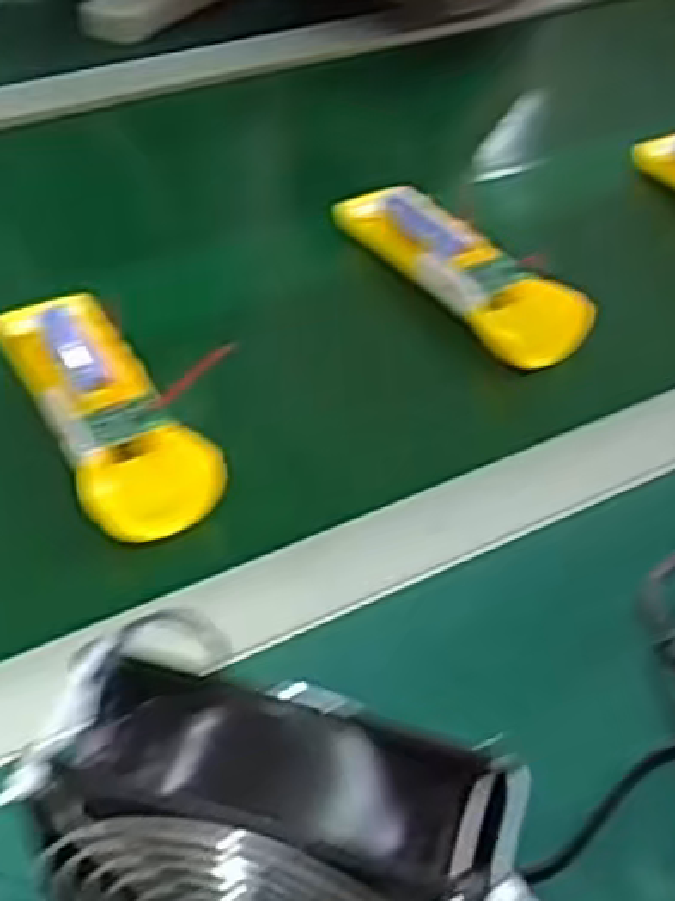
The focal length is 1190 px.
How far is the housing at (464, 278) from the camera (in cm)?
64.2
